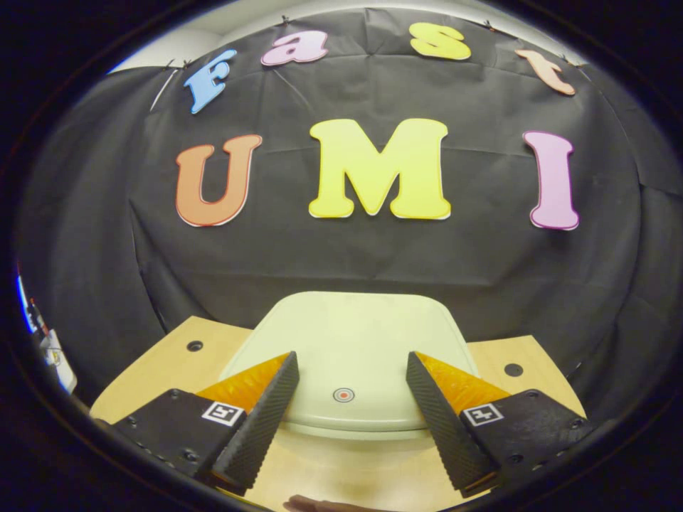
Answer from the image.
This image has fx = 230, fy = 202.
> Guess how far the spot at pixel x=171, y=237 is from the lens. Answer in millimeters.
584 millimeters
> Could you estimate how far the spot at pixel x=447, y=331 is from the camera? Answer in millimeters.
191 millimeters
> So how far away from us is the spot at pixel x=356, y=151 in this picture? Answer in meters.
0.496 meters
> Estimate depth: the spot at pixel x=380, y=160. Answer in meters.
0.489 meters
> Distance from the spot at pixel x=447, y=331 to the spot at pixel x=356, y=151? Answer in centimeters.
48.4 centimeters
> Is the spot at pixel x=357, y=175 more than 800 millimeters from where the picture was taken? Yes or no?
No
